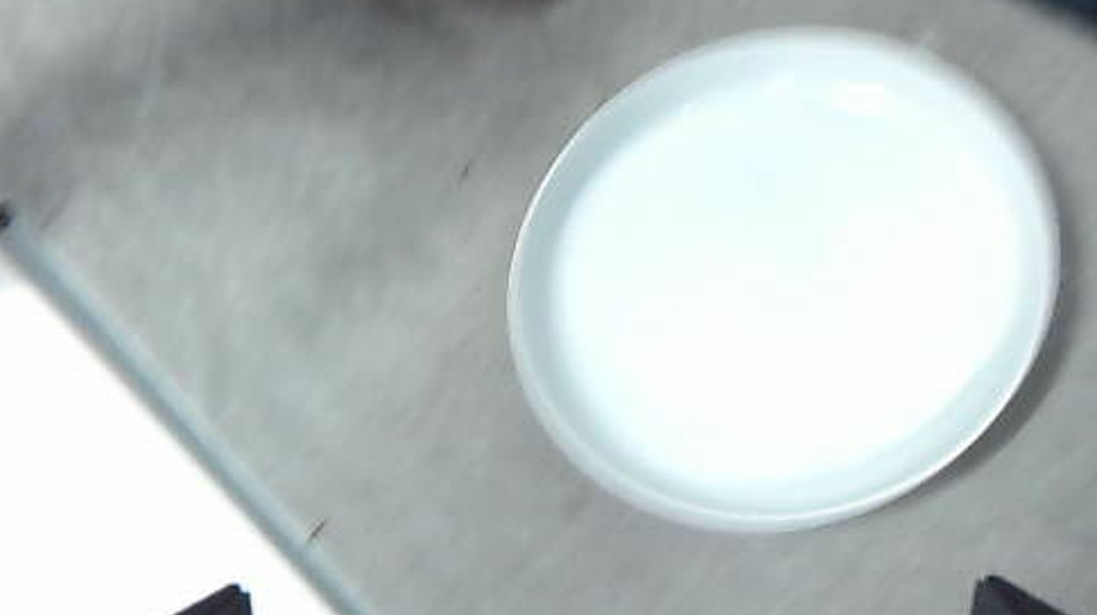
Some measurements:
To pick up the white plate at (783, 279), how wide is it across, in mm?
186 mm
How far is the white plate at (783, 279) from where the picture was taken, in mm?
364 mm
